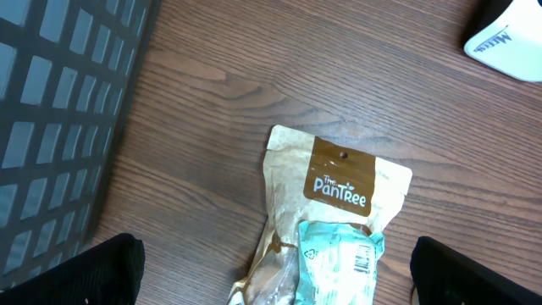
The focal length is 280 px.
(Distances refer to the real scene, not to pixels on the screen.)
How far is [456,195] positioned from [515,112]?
0.106m

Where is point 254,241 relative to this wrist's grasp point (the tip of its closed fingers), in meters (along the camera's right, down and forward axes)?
(-0.017, 0.061, 0.198)

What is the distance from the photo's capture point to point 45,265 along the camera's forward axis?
0.205m

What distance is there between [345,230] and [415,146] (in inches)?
4.76

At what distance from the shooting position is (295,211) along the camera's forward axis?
249 millimetres

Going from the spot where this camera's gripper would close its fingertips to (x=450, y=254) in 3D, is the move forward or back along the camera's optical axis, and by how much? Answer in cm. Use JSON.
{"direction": "back", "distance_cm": 1.8}

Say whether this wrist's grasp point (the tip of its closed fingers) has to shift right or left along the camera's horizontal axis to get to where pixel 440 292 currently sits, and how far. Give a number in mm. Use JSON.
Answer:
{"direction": "right", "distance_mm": 51}

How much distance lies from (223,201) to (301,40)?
0.614ft

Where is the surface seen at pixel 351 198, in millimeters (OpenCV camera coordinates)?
(74, 43, 258)

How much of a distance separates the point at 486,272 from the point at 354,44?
26.1cm

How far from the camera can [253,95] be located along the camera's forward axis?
0.944 ft

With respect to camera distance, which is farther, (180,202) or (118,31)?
(180,202)

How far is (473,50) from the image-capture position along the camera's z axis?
0.268 meters

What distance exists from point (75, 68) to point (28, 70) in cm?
3.7

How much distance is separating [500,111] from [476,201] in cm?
9.8

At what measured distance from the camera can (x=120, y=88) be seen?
241mm

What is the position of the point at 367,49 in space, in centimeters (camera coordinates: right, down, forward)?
(9.9, -10.8, 28.5)

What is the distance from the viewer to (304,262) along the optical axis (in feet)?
0.769

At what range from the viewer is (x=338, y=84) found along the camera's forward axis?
0.286 meters

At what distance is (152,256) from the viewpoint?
11.62 inches

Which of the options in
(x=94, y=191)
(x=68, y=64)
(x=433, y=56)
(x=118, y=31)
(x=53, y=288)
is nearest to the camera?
(x=53, y=288)

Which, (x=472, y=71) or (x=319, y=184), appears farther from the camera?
(x=472, y=71)

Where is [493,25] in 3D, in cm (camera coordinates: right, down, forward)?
(19.3, -11.1, 23.8)

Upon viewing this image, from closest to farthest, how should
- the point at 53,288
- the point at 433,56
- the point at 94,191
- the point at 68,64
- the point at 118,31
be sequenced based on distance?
the point at 53,288 < the point at 68,64 < the point at 118,31 < the point at 94,191 < the point at 433,56

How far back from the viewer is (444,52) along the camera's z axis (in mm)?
284

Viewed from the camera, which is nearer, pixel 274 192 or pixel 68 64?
pixel 68 64

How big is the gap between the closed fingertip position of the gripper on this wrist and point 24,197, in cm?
16.3
